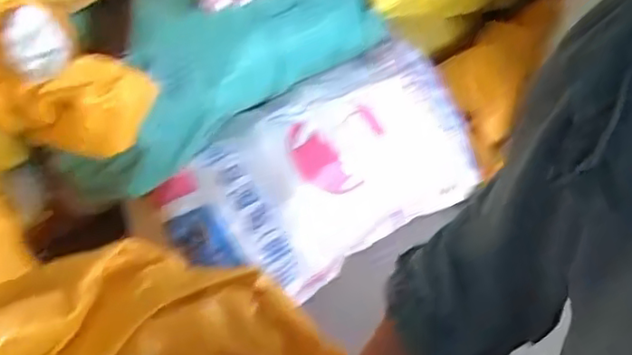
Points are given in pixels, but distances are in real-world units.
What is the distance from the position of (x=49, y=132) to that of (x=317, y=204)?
18.47 inches

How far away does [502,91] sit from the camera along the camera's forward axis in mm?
1430

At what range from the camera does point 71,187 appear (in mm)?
1066

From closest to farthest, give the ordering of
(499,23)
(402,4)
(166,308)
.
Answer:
1. (166,308)
2. (402,4)
3. (499,23)

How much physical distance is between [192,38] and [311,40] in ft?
0.854

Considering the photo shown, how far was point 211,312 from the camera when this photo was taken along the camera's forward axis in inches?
23.02

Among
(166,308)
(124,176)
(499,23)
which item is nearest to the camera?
(166,308)

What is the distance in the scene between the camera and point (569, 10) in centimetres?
135.1

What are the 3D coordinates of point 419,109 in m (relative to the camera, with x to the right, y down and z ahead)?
(0.216, -0.142, 1.297)

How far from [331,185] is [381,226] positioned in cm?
19.6

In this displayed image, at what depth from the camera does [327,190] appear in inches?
45.49

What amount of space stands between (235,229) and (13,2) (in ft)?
1.568

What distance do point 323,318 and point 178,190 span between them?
40.8cm

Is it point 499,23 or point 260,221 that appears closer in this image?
point 260,221

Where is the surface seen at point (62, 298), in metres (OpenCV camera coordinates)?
(-0.234, 0.111, 0.573)

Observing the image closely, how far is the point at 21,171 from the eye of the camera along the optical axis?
40.02 inches

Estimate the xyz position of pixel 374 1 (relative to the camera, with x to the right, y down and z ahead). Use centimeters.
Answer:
(11.9, -35.8, 126.5)

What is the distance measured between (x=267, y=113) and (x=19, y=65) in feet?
1.459

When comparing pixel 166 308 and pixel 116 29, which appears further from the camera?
pixel 116 29

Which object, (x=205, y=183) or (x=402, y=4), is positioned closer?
(x=205, y=183)

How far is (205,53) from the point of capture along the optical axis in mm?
1006

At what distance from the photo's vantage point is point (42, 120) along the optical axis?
2.915 ft

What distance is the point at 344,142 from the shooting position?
1.159 m
